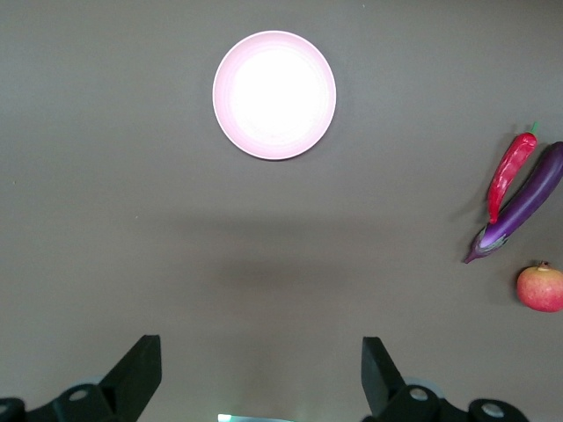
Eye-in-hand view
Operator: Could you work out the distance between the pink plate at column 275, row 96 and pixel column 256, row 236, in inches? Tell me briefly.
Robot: Around 9.5 in, point to point.
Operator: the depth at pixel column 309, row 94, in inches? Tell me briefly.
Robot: 21.7 in or so.
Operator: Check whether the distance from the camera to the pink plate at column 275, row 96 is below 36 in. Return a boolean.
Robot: True
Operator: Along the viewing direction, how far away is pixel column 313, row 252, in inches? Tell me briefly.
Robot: About 24.3 in from the camera.
